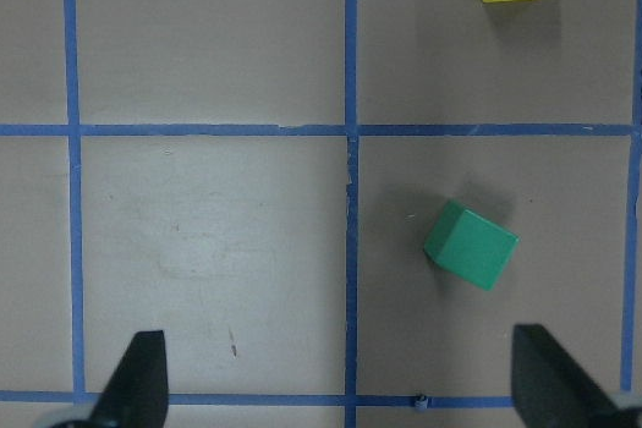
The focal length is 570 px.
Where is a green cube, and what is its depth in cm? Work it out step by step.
Position in the image: (467, 245)
Endpoints: (434, 226), (505, 266)
Size in the image = √((505 − 434)² + (266 − 226)²) = 81 px
Physical size ≈ 6.3 cm
Depth = focal length × physical size ÷ size in the image = 570 × 6.3 ÷ 81 = 44.3 cm
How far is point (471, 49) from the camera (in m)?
0.479
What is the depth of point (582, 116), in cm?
48.0
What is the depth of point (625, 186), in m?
0.484
